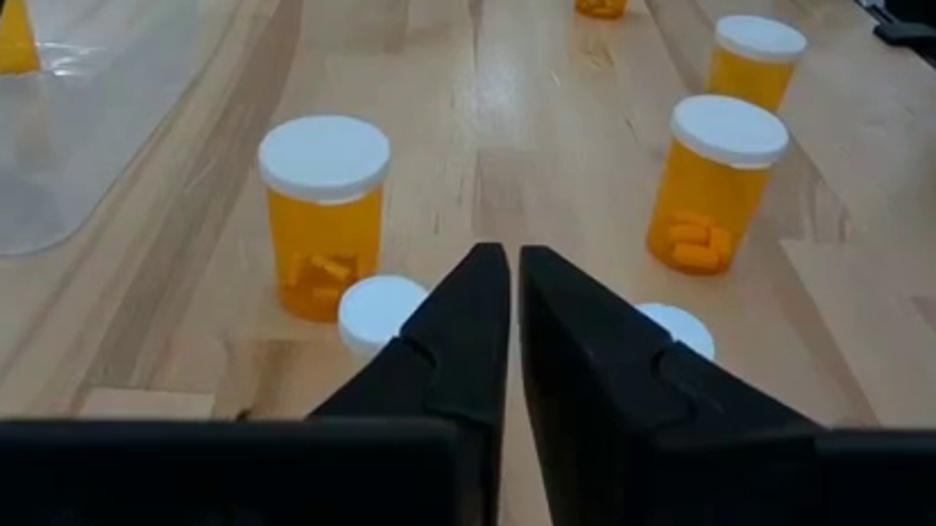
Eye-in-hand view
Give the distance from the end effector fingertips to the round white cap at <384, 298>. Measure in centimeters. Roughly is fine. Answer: 11 centimeters
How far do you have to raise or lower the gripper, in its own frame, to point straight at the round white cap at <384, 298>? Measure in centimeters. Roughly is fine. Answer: down: 5 centimeters
